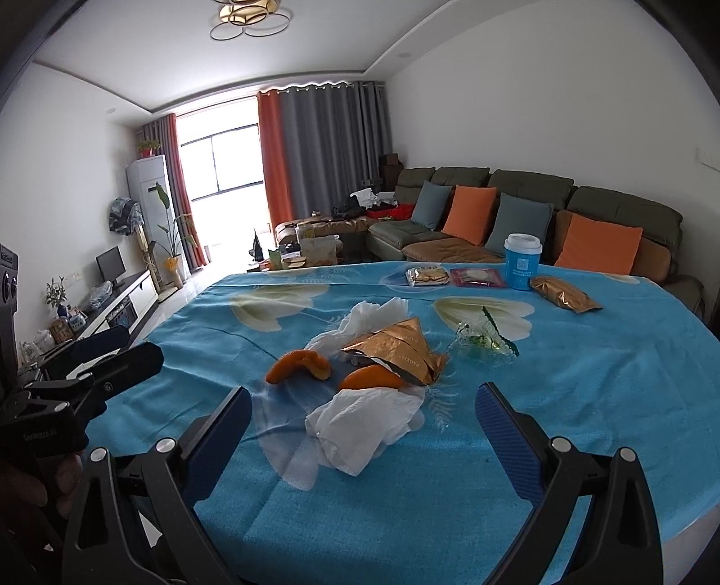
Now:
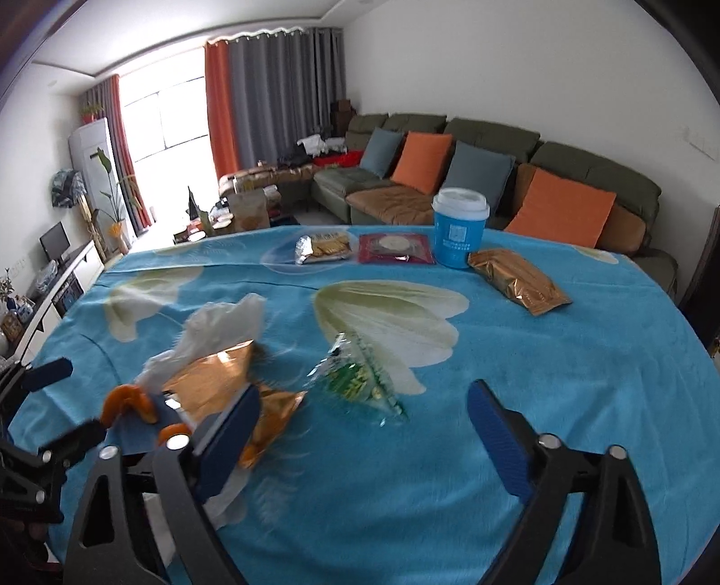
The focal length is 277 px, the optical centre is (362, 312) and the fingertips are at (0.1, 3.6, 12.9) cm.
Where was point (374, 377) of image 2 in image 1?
[493, 340]
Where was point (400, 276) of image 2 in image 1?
[486, 294]
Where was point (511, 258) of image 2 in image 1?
[558, 281]
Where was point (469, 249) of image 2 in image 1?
[530, 275]
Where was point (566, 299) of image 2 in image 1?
[597, 305]
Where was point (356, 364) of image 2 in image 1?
[480, 332]
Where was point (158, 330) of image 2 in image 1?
[304, 324]
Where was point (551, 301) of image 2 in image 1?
[587, 305]
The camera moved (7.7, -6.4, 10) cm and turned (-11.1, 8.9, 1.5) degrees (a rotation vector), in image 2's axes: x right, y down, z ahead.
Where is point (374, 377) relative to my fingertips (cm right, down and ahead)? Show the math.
Match in image 1: (493, 340)
Lens distortion: small
With the camera's turn undone = (493, 340) rotated by (11.1, -8.9, -1.5) degrees = (443, 283)
Shift in y = 283 - 377 = -94 px
Pixels from centre = 283 - 312 = -29 px
Depth = (focal length · move down - pixels from centre · move ahead) / shift = (277 · (-6.4) - (-29) · 10) / (-94) = (-1772.8 - (-290)) / (-94) = -1482.8 / (-94) = 15.8 cm
Right of the camera = (x - centre x) · depth / focal length = (374 - 362) · 15.8 / 277 = 0.7 cm
Down from the camera = (y - centre y) · depth / focal length = (377 - 312) · 15.8 / 277 = 3.7 cm
From the fingertips = (right, down, depth) - fingertips = (0.7, 3.7, 15.8) - (0.1, 3.6, 12.9) = (0.6, 0.1, 2.9) cm
Between the fingers? no
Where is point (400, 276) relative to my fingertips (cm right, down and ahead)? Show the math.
Match in image 1: (486, 294)
Lens distortion: too large to triangulate
Depth ≈ 26.6 cm
Right of the camera = (x - centre x) · depth / focal length = (400 - 362) · 26.6 / 277 = 3.6 cm
Down from the camera = (y - centre y) · depth / focal length = (276 - 312) · 26.6 / 277 = -3.5 cm
From the fingertips = (right, down, depth) - fingertips = (3.6, -3.5, 26.6) - (0.1, 3.6, 12.9) = (3.5, -7.1, 13.7) cm
Between the fingers? no
